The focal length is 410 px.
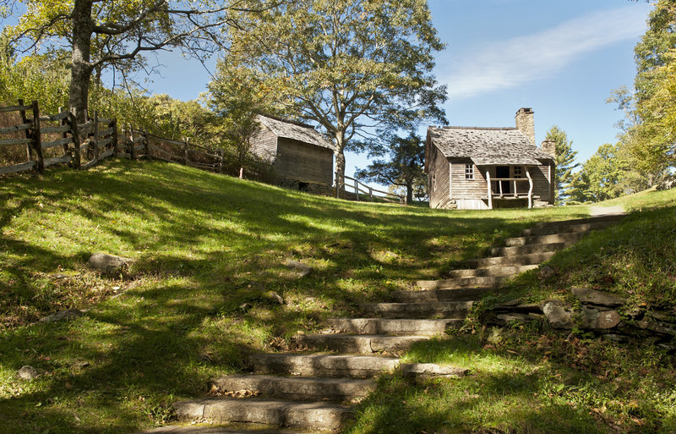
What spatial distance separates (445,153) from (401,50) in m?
9.93

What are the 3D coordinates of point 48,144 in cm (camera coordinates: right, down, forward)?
(-783, -197, 1112)

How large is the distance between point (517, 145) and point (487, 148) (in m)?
2.43

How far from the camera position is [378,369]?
473cm

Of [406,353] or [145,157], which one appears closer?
[406,353]

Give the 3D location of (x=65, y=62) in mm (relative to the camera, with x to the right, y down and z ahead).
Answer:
(-13967, -7925, 21047)

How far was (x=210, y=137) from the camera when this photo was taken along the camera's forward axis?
1162 inches

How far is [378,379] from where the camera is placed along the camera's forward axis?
4.41m

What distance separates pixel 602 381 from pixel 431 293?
307 centimetres

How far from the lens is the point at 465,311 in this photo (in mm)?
5852

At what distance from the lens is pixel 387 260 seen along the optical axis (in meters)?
8.57

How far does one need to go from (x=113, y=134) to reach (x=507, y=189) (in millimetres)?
27578

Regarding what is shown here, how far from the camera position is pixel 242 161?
26078mm

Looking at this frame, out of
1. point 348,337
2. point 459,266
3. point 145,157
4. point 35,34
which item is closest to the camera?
point 348,337

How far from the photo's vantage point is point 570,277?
5.42 meters

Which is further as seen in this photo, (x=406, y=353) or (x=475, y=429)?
(x=406, y=353)

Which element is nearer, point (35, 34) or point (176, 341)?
point (176, 341)

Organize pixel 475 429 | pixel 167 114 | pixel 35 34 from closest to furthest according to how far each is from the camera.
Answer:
pixel 475 429 < pixel 35 34 < pixel 167 114

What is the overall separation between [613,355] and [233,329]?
4.65 metres

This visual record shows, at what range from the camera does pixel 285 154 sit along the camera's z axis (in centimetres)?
3291

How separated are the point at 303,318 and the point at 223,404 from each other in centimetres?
224

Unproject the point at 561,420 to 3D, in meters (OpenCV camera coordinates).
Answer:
(1.82, 1.66, 3.34)

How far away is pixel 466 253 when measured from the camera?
8.87m
